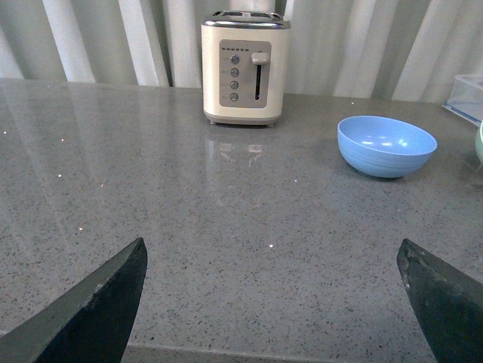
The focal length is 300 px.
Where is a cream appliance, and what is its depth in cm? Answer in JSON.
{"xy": [245, 43], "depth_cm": 48.1}
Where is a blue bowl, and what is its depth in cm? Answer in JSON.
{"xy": [371, 154], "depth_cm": 38.6}
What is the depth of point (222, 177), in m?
0.421
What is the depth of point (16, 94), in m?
0.708
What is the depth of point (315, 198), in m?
0.383
